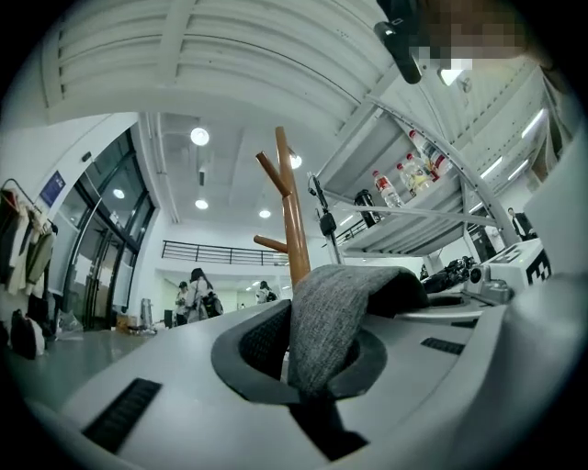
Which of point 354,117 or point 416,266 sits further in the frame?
point 416,266

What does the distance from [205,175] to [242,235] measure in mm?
3067

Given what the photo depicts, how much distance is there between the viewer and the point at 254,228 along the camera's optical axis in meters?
6.65

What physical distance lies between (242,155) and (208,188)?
1904mm

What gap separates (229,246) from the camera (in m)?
5.63

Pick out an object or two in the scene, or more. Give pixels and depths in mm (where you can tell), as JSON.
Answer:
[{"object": "strap", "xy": [335, 317]}, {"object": "coat rack", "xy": [292, 229], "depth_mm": 213}]

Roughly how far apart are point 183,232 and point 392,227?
270.06 inches

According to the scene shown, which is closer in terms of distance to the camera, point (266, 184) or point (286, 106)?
point (286, 106)

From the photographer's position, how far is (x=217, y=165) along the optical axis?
3.85 meters

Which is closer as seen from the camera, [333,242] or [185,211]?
[333,242]

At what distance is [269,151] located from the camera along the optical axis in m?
3.71

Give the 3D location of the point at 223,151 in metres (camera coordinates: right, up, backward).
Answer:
(-2.044, 2.447, -3.490)

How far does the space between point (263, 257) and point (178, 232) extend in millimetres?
3885

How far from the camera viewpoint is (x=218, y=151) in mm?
3472

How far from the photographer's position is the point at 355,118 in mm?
1220

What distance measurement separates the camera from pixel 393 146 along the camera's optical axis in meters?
0.61

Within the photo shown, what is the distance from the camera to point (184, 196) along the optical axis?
14.711 feet

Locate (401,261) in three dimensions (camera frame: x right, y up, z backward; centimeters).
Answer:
(387.9, -99.0, -421.2)
